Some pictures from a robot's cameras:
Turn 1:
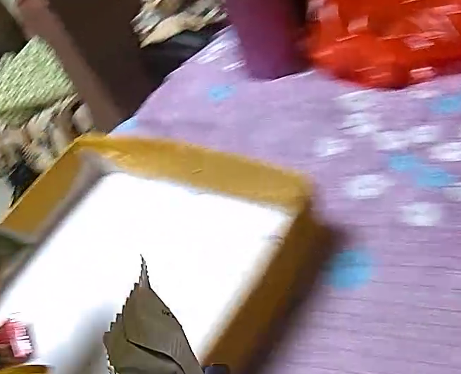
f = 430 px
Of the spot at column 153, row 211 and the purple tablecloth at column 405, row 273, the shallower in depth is the purple tablecloth at column 405, row 273.
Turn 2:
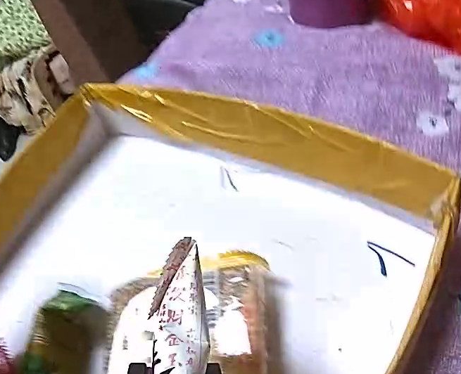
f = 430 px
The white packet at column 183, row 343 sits 10.9 cm from the camera.
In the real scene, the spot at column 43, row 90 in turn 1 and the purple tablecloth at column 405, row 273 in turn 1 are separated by 178.4 cm, point to point.
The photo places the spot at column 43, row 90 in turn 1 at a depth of 169.8 cm.
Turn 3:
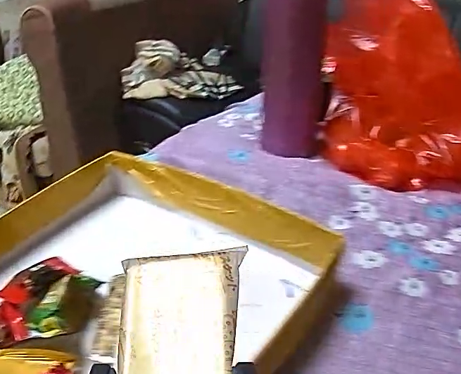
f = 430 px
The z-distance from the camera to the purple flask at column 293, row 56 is 41.8 cm.
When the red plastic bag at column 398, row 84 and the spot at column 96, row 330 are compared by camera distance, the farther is the red plastic bag at column 398, row 84.
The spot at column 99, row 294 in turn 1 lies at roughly 27.9 cm from the camera.
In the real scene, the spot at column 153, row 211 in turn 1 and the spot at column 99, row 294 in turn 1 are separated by 7.4 cm, point to point.
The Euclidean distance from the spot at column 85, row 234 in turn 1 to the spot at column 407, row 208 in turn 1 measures 23.9 cm.
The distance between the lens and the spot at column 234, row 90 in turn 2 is 28.2 cm.
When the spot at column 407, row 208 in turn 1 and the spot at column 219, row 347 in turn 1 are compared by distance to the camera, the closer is the spot at column 219, row 347 in turn 1.
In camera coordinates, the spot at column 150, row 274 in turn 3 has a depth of 13.5 cm.
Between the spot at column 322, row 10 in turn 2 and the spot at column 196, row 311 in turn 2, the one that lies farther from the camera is the spot at column 322, row 10 in turn 2.
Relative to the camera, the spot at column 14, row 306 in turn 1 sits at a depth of 30.1 cm.
